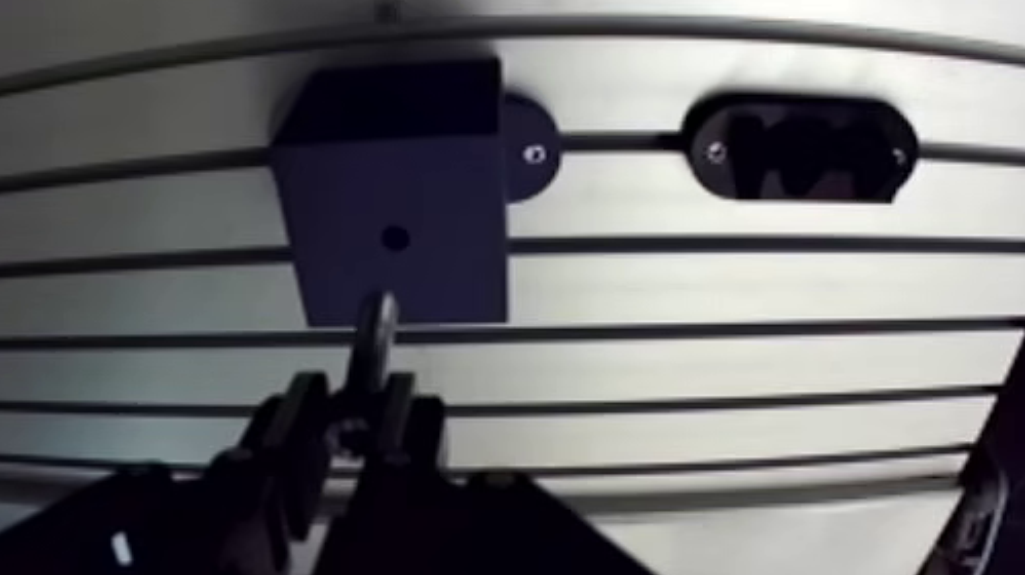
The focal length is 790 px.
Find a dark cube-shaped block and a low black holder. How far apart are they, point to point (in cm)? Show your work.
Dark cube-shaped block: pixel (387, 165), depth ≈ 24.6 cm
Low black holder: pixel (818, 148), depth ≈ 28.1 cm
Difference across the image ≈ 16.0 cm
Depth difference = 28.1 − 24.6 = 3.5 cm
Straight-line distance = √(difference across the image² + depth difference²) = √(16.0² + 3.5²) = 16.4 cm
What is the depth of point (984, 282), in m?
0.350
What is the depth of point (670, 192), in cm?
32.7
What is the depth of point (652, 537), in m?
0.460
